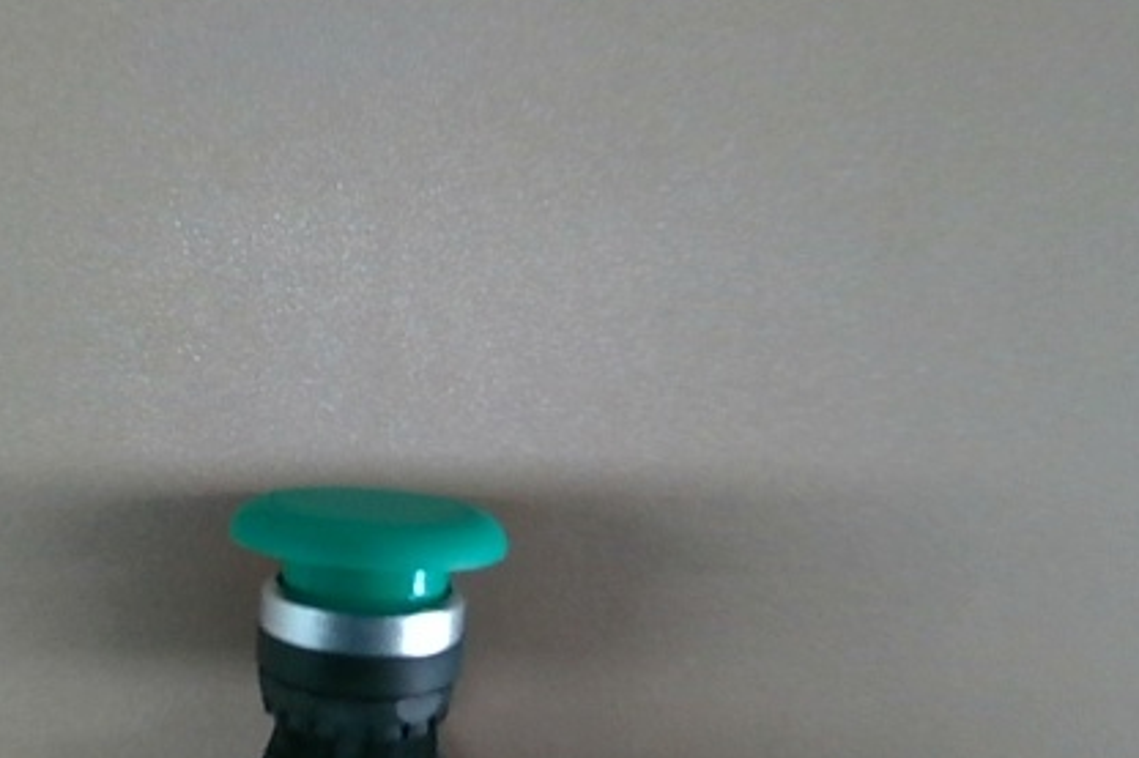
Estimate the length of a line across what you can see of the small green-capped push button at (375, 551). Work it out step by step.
Real size ≈ 3.4 cm
Endpoints: (256, 551), (505, 551)
Size in pixels = 505 − 256 = 249 px
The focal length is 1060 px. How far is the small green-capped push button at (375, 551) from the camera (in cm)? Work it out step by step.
Distance = focal length × real size / size in pixels = 1060 × 3.4 / 249 = 14.5 cm
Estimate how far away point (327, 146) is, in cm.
16.8
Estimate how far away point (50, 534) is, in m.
0.174
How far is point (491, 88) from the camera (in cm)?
16.7
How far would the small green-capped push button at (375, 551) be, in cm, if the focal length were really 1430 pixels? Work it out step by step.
Distance = focal length × real size / size in pixels = 1430 × 3.4 / 249 = 19.5 cm
